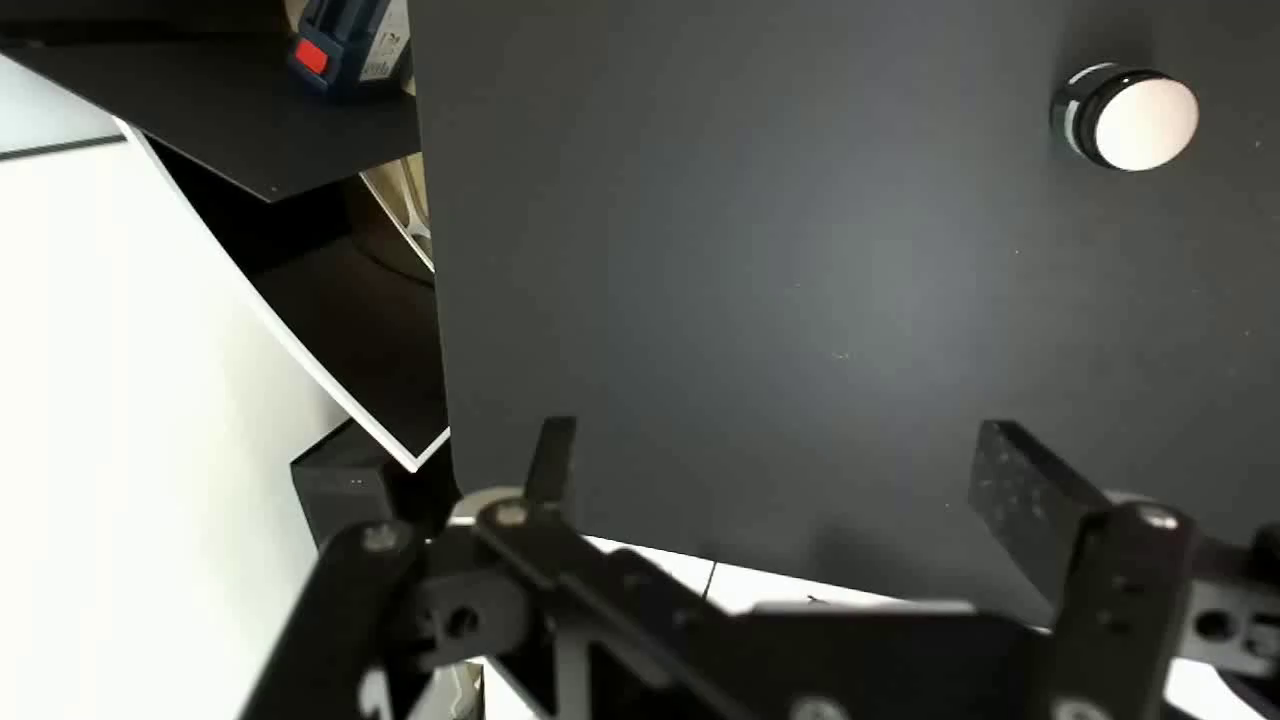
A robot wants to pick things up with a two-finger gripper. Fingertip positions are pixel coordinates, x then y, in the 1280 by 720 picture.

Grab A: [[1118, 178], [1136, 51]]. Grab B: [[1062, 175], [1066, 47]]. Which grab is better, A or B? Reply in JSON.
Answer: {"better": "A", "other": "slips"}

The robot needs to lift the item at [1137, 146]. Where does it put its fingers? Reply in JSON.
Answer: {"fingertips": [[1086, 176], [1169, 56]]}

